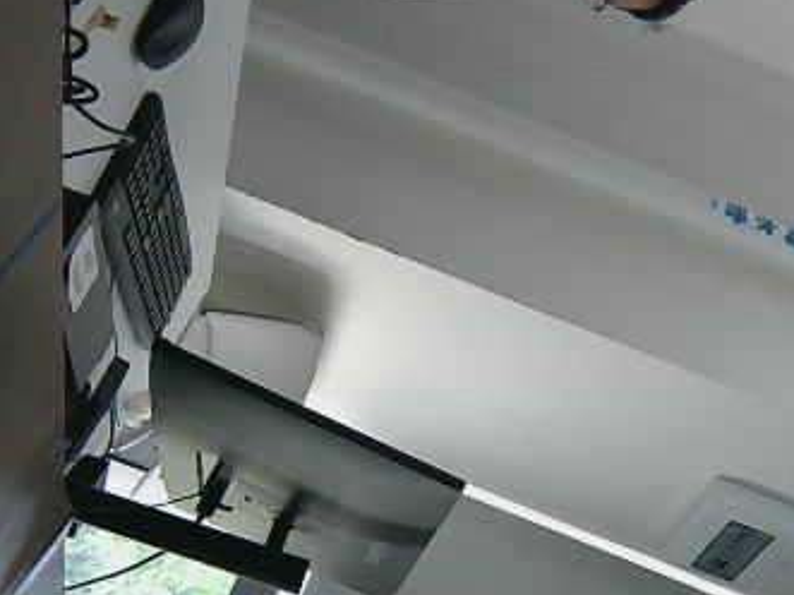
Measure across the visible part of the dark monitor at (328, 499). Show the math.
Physical size ~ 31.0 cm
Endpoints: (154, 417), (425, 545)
Size in pixels = sqrt((425 - 154)**2 + (545 - 417)**2) = 300 px
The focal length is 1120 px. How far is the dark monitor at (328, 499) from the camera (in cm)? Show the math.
Distance = focal length * physical size / size in pixels = 1120 * 31.0 / 300 = 115.7 cm
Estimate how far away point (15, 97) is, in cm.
63.2
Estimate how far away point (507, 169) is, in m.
2.538
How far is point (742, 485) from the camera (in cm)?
267.3
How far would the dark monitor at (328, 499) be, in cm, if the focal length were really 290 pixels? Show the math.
Distance = focal length * physical size / size in pixels = 290 * 31.0 / 300 = 30.0 cm
